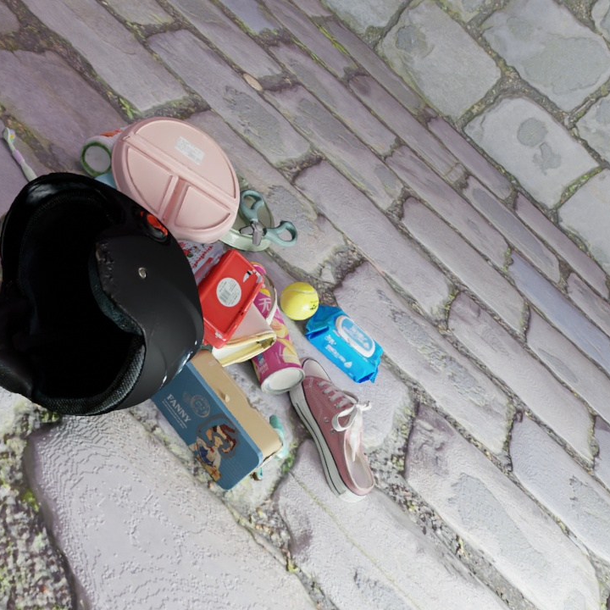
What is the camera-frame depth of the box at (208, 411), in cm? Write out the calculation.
Edge pixels: (177, 373), (256, 469)
Real size across the view ≈ 15.9 cm
Size in the image = sqrt((256 - 177)^2 + (469 - 373)^2) = 124 px
Focal length ≈ 780 px
Distance from the camera = focal length * real size / size in the image = 780 * 15.9 / 124 = 100.0 cm
